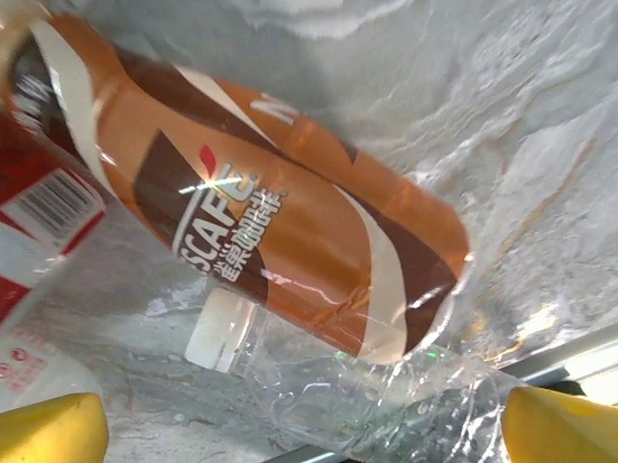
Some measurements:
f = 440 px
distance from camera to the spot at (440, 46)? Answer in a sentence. The distance between the lens and the spot at (440, 46) is 0.150 m.
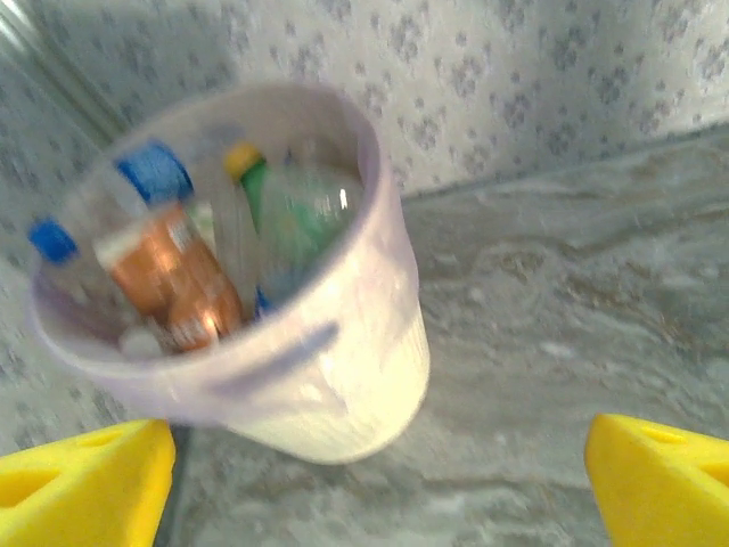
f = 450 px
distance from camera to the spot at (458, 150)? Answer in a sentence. The distance between the lens and the spot at (458, 150) is 0.612 m.
